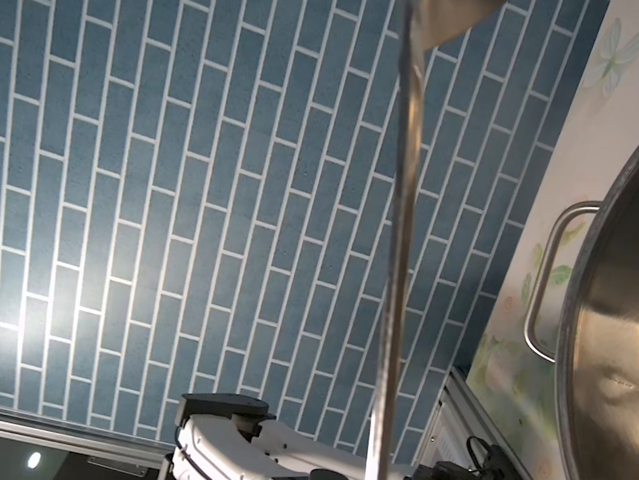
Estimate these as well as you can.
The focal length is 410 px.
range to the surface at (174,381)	72.5 centimetres
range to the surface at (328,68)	64.8 centimetres
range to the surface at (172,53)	65.0 centimetres
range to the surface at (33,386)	73.0 centimetres
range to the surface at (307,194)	67.8 centimetres
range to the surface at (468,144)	65.7 centimetres
